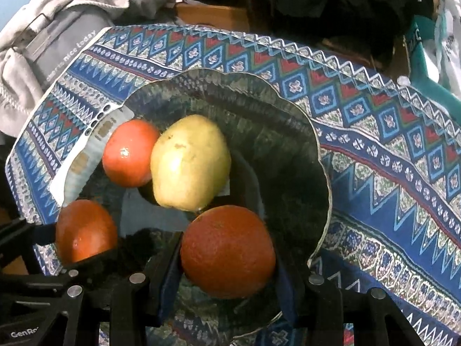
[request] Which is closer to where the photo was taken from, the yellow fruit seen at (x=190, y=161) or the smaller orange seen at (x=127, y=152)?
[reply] The yellow fruit
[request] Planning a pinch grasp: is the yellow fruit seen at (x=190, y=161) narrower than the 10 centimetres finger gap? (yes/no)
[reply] Yes
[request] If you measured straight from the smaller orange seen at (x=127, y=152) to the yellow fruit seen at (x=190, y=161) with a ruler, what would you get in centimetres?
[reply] 6.8 centimetres
